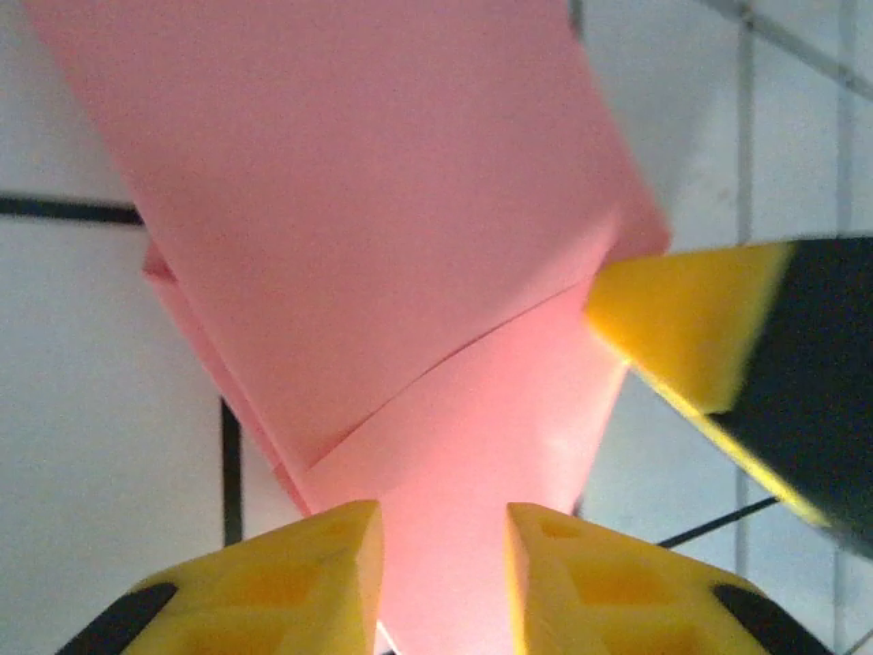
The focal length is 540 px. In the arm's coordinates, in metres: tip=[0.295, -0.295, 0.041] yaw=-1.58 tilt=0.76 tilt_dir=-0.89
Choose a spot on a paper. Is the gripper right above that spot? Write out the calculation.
Paper: at (382, 205)
Spot straight below the gripper: (393, 502)
Error right in the picture ≈ -0.002 m
Error up in the picture ≈ 0.058 m
Picture right, in the arm's axes = (cos(yaw), sin(yaw)) = (cos(-1.58), sin(-1.58)) = (-0.009, -1.000)
Picture up, in the arm's axes = (-sin(yaw), cos(yaw)) = (1.000, -0.009)
Move = error right * picture right + error up * picture up = -0.002 * (-0.009, -1.000) + 0.058 * (1.000, -0.009) = (0.058, 0.001) m
Target = tip + move = (0.295, -0.295) + (0.058, 0.001) = (0.353, -0.294) m
Length of the move = sqrt(0.058^2 + 0.001^2) = 0.058 m
Lined up (within 0.02 m)? 0.058 >= 0.02, so no
